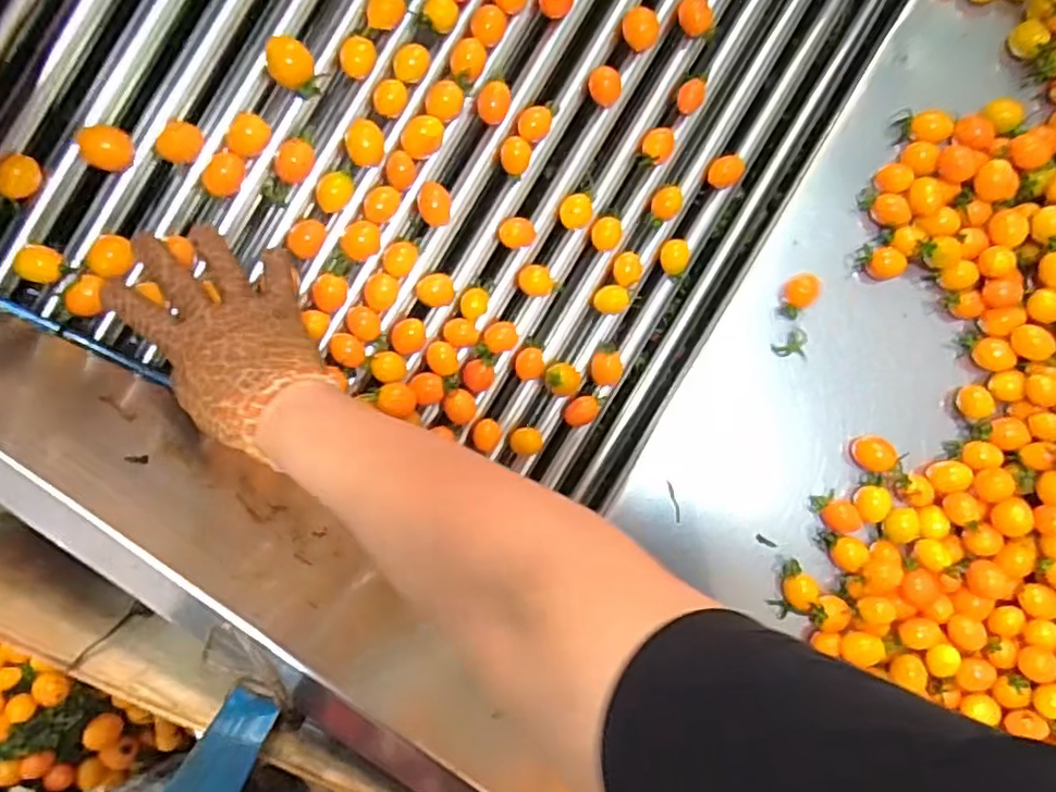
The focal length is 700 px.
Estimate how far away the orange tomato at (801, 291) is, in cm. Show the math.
Endpoints: (781, 291), (821, 291)
Physical size ≈ 3.2 cm
Size in the image = 821 - 781 = 40 px
Depth = focal length × physical size / size in the image = 700 × 3.2 / 40 = 56.0 cm
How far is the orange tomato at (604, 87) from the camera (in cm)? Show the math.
Endpoints: (604, 65), (604, 108)
Physical size ≈ 3.3 cm
Size in the image = 108 - 65 = 43 px
Depth = focal length × physical size / size in the image = 700 × 3.3 / 43 = 53.7 cm
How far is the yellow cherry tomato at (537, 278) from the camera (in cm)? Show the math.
Endpoints: (516, 281), (554, 281)
Physical size ≈ 3.0 cm
Size in the image = 554 - 516 = 38 px
Depth = focal length × physical size / size in the image = 700 × 3.0 / 38 = 55.3 cm
